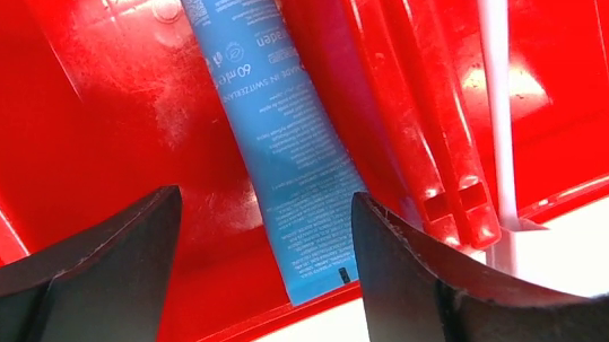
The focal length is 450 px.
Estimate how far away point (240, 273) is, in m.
0.195
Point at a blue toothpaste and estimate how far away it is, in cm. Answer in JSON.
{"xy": [260, 122], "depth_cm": 15.5}
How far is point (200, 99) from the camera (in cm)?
18.6
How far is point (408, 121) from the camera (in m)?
0.121
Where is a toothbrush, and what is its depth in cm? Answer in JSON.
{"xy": [490, 42], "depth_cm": 16.1}
